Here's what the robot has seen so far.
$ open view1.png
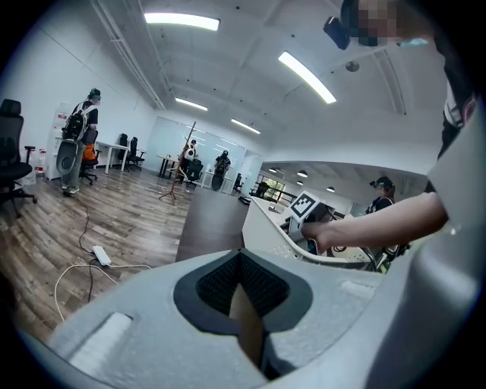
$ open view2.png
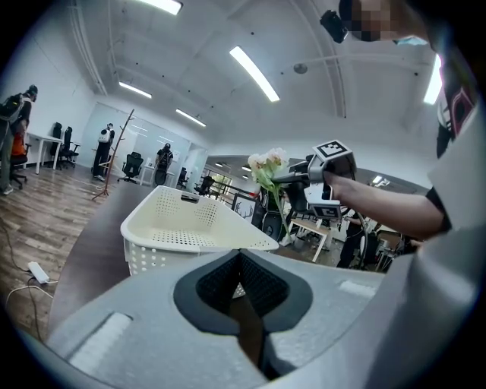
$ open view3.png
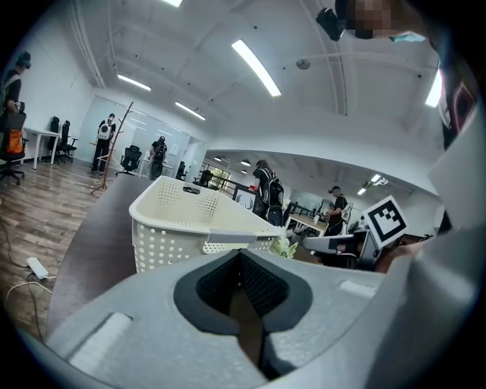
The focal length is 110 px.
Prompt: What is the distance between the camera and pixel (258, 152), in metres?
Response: It's about 3.47 metres away.

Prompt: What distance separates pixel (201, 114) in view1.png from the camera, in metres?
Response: It's roughly 4.17 metres from the lens.

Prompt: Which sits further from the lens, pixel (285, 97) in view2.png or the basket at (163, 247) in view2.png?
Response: Probably pixel (285, 97) in view2.png.

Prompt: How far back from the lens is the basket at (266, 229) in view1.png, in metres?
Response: The depth is 0.23 metres.

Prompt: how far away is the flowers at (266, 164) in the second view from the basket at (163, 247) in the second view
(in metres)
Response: About 0.32 metres.

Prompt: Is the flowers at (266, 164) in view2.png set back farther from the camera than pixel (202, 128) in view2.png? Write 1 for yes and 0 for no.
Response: 0

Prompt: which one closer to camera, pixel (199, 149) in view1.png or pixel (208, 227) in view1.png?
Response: Pixel (208, 227) in view1.png is closest.

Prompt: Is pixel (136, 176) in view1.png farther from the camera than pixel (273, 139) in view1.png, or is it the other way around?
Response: Probably pixel (273, 139) in view1.png.

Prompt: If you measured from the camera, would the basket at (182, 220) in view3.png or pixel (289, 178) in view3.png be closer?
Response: Looks like the basket at (182, 220) in view3.png.

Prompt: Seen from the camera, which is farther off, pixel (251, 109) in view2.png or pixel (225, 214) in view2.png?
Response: My answer is pixel (251, 109) in view2.png.

